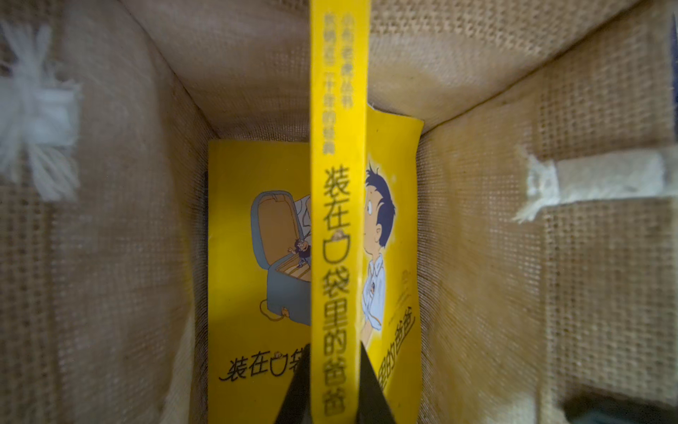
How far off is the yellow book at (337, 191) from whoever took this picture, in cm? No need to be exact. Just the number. 6
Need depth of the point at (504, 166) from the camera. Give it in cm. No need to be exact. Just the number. 9
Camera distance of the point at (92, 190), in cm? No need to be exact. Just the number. 8
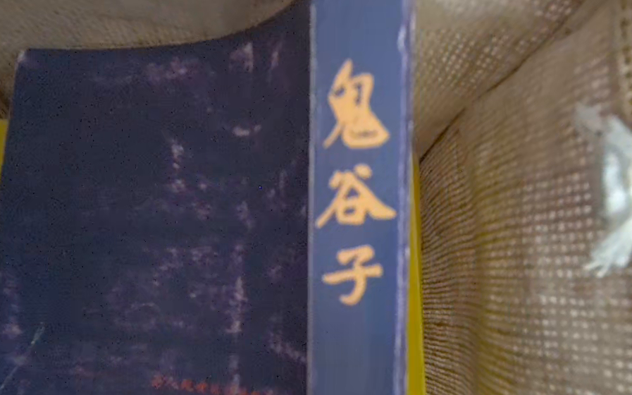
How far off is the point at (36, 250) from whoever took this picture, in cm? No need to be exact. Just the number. 15
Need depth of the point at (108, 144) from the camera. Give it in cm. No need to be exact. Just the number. 16
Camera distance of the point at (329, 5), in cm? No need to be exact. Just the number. 6
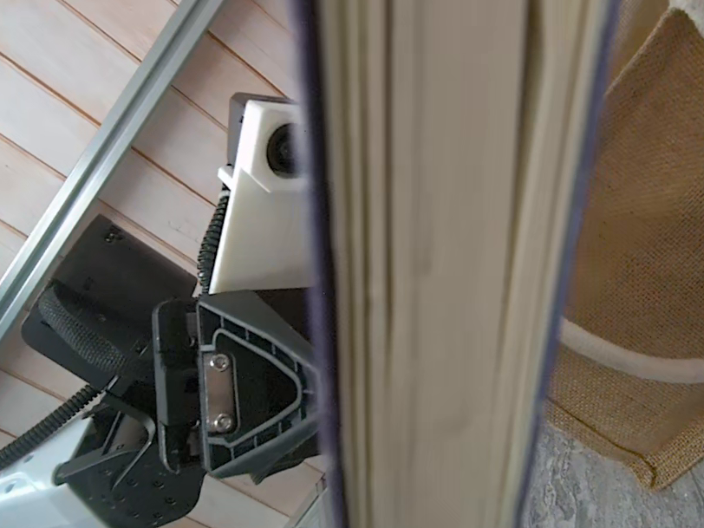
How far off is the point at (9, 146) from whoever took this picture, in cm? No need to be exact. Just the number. 64
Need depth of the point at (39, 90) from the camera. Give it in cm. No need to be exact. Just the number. 63
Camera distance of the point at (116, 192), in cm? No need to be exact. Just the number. 67
